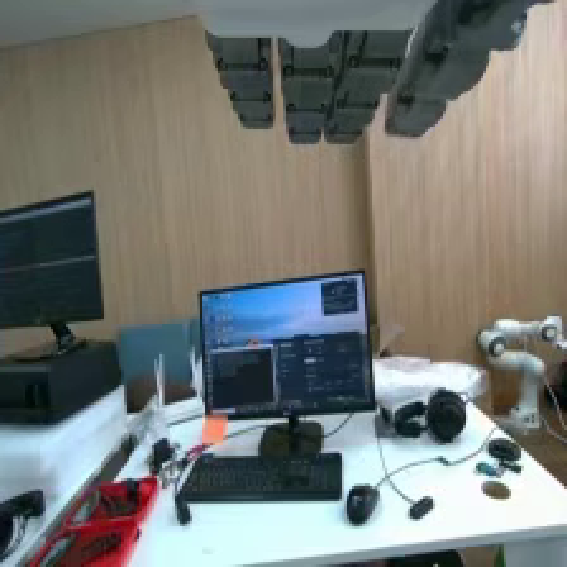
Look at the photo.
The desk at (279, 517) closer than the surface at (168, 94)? Yep
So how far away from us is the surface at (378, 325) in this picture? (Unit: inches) It's 91.2 inches away.
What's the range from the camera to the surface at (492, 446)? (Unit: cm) The surface at (492, 446) sits about 94.4 centimeters away.
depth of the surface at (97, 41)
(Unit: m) About 2.761 meters from the camera.
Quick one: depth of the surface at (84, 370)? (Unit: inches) The surface at (84, 370) sits about 45.8 inches away.
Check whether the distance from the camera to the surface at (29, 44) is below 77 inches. Nope
